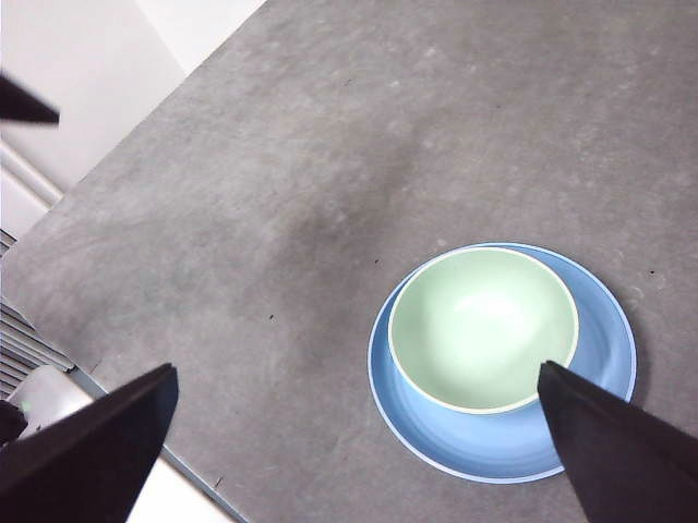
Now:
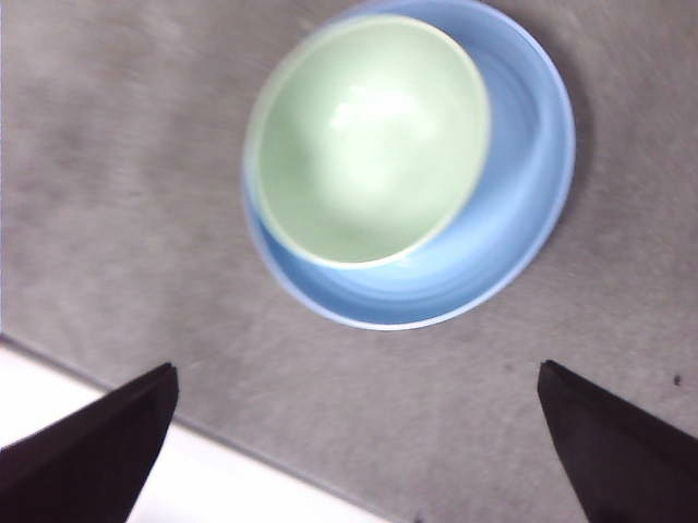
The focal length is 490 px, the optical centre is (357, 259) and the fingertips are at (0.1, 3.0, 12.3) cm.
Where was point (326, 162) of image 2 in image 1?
[437, 333]
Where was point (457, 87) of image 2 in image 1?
[556, 315]
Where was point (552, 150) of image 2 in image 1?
[617, 379]
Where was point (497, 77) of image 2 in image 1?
[582, 317]
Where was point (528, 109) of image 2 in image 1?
[601, 345]
